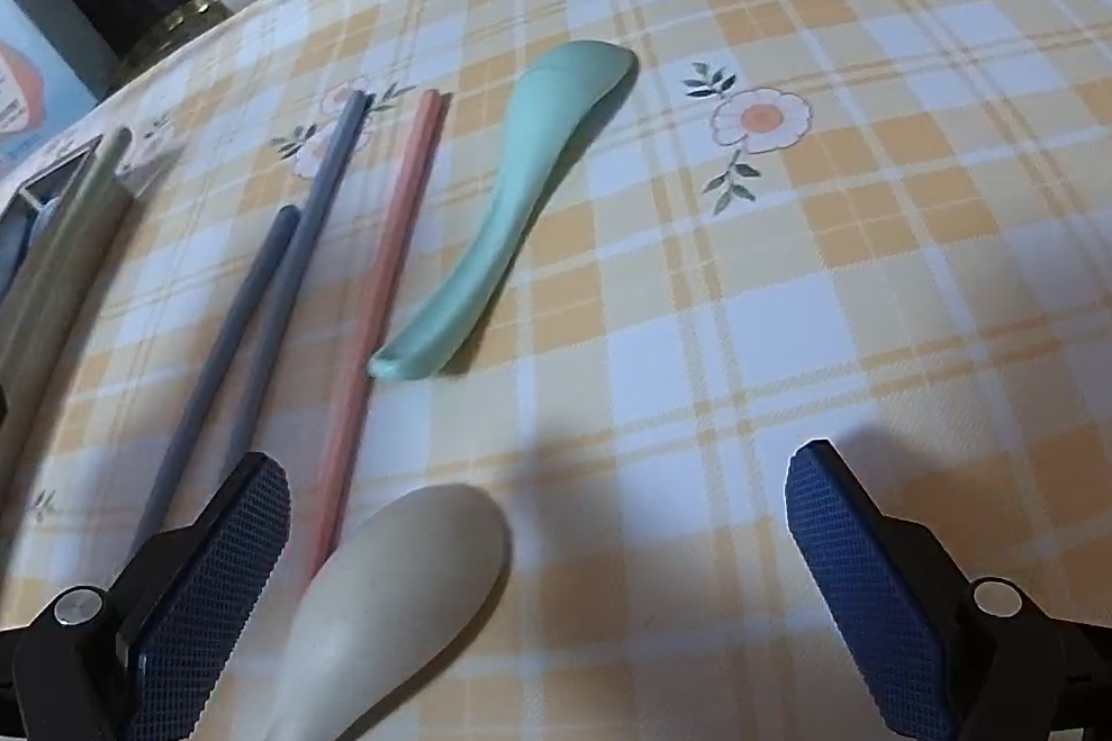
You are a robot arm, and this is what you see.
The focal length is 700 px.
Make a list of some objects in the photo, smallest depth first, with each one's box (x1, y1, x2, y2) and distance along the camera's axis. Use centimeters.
1. pink chopstick: [310, 90, 446, 575], 18.4 cm
2. teal spoon: [369, 40, 636, 380], 21.2 cm

